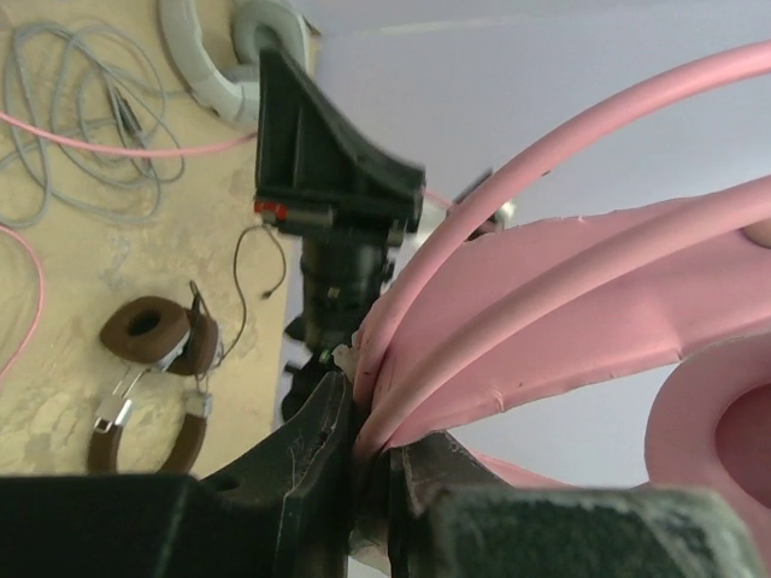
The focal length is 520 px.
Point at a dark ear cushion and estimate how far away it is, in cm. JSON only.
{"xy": [147, 325], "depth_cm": 52.7}
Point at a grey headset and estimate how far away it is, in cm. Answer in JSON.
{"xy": [225, 89], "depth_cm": 58.6}
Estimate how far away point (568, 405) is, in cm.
72.7
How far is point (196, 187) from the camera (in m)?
0.63
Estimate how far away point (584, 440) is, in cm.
71.5
